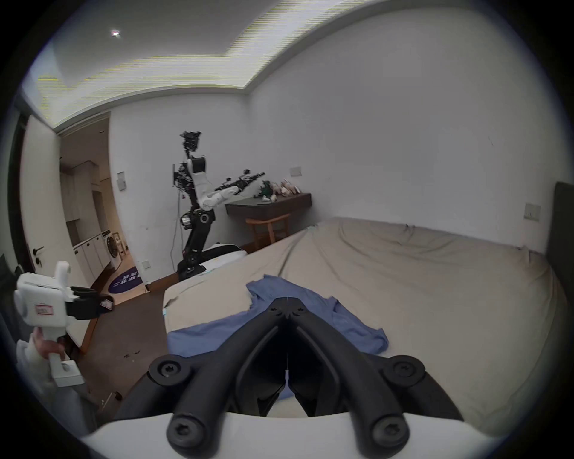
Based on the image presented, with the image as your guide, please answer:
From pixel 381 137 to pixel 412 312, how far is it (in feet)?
3.808

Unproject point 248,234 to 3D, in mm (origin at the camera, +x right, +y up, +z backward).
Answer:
(-547, -67, -2370)

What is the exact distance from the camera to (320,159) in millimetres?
1585

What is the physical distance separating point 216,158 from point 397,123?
6.859 feet

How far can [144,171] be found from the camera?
1.506 meters

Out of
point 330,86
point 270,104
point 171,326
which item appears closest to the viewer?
point 171,326

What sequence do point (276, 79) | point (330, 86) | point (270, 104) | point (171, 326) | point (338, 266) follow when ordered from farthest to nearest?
point (270, 104) > point (276, 79) > point (330, 86) > point (338, 266) > point (171, 326)

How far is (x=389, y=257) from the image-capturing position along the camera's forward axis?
72.3 cm

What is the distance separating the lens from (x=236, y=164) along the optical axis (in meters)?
2.229

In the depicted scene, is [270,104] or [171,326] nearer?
[171,326]

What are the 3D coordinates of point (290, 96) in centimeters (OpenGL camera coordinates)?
(3.8, 156.4, -160.0)

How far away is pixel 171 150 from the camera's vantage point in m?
1.659

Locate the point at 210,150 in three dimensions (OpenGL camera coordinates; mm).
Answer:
(-1013, 1058, -1972)

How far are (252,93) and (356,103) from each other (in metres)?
1.971

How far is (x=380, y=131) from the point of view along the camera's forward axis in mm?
999

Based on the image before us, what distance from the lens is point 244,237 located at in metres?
2.354

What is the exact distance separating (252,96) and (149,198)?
216.4 centimetres

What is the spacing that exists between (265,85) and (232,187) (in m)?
1.870

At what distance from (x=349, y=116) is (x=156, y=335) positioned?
2627 mm

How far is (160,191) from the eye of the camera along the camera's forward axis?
1.669 meters

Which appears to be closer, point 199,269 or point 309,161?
point 199,269

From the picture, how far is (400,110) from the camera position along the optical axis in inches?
31.43
